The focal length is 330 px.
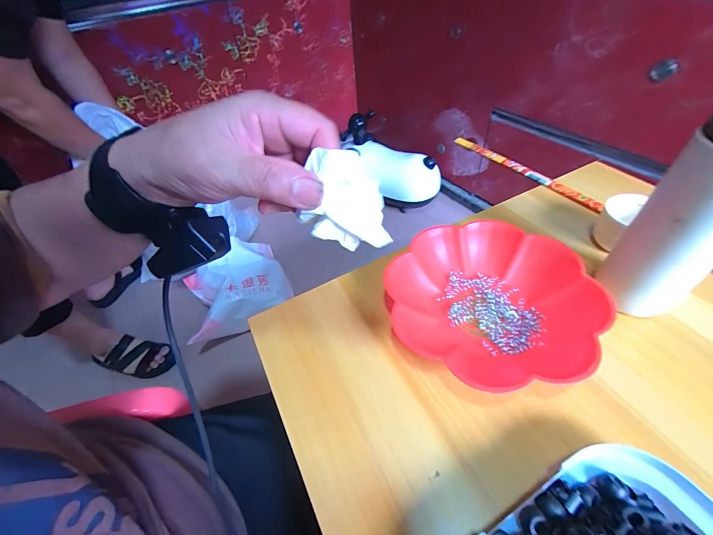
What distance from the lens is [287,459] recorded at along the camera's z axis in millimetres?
363

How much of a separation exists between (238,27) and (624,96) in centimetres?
128.7

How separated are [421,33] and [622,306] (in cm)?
133.4

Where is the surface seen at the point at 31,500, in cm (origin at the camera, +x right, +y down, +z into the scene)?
(-16.2, 11.6, 16.2)

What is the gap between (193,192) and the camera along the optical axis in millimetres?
190

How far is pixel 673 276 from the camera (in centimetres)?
29.1

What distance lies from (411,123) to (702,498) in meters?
1.700

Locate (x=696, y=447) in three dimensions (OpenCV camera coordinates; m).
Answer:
(0.272, 0.143, 0.260)

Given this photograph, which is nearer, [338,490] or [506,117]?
[338,490]

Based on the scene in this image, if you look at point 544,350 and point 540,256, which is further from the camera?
point 540,256

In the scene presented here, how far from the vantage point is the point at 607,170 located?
1.712ft

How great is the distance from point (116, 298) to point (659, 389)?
140.9 cm

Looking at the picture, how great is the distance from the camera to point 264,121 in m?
0.182

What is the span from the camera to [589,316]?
1.002ft

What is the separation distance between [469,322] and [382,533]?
203 mm

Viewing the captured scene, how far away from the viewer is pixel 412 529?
0.788ft

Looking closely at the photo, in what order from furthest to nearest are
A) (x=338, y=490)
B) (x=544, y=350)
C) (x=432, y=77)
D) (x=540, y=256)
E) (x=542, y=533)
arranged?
(x=432, y=77) → (x=540, y=256) → (x=544, y=350) → (x=338, y=490) → (x=542, y=533)

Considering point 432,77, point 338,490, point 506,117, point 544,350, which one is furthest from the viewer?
point 432,77

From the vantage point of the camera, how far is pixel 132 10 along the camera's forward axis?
1.038 metres

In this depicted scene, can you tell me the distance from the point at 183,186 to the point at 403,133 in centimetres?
169.6

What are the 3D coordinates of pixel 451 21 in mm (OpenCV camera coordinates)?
(332, -861, 1139)

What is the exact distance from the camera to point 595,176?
52.1cm

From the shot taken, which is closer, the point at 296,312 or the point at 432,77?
the point at 296,312
